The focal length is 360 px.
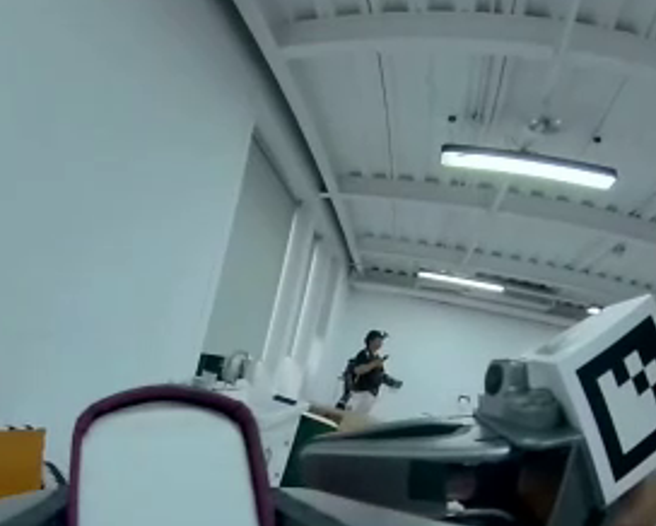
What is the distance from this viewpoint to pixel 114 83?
3.562 feet

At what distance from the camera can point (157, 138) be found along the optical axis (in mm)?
1357

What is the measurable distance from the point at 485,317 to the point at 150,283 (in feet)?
17.148

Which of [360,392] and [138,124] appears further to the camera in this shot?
[360,392]

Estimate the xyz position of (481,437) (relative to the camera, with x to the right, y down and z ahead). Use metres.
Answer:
(0.085, 0.085, 0.187)

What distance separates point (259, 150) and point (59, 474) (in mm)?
2546

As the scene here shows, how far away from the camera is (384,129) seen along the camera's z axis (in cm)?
307.9

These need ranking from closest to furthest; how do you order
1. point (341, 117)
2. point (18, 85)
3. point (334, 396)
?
point (18, 85)
point (341, 117)
point (334, 396)

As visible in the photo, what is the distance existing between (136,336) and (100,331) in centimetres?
22.1

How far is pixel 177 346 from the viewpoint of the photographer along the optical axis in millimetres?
1634

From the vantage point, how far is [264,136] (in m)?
2.702

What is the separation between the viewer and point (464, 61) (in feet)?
7.401

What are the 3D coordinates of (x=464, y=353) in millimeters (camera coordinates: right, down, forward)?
(2029, 1246, 5547)

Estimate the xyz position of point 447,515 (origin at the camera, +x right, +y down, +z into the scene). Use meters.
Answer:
(0.065, 0.113, 0.158)

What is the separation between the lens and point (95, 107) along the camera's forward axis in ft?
3.309

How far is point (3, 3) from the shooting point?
0.630m

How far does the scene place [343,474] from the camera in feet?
0.565

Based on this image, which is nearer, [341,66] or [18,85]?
[18,85]

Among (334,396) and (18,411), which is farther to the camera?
(334,396)

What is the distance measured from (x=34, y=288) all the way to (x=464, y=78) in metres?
2.647

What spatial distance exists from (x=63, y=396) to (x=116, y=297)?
0.426m

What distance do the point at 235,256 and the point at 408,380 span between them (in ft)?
13.047

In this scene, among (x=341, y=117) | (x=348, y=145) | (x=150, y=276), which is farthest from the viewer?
(x=348, y=145)
